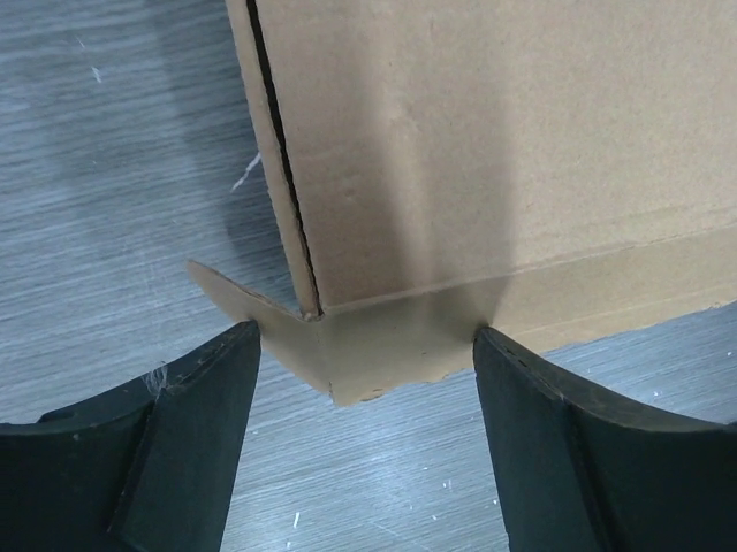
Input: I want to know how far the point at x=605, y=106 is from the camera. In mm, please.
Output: 118 millimeters
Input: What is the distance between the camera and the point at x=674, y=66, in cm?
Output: 11.8 centimeters
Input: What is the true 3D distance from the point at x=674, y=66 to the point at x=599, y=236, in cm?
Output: 4.8 centimeters
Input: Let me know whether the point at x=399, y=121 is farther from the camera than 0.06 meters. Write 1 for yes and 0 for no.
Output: 1
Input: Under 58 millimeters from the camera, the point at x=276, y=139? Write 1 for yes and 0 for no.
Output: 0
